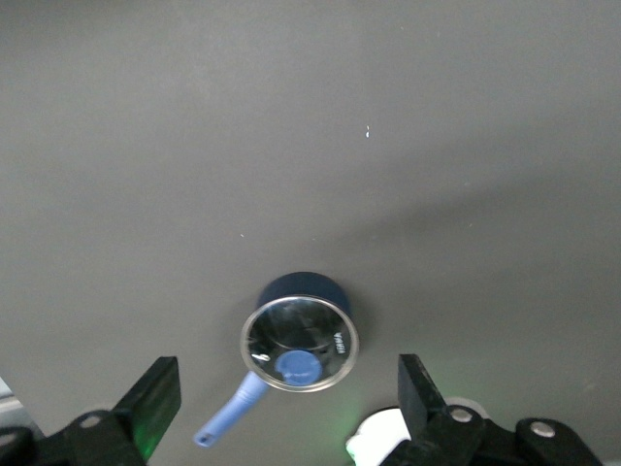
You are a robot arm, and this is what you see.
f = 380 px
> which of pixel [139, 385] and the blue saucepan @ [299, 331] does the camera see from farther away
The blue saucepan @ [299, 331]
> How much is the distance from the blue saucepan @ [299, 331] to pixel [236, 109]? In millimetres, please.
325 millimetres
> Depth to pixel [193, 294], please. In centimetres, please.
62.2 centimetres
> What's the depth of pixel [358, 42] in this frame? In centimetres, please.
48.1 centimetres
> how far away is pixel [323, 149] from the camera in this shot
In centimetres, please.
53.2 centimetres
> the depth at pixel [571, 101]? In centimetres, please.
50.2 centimetres
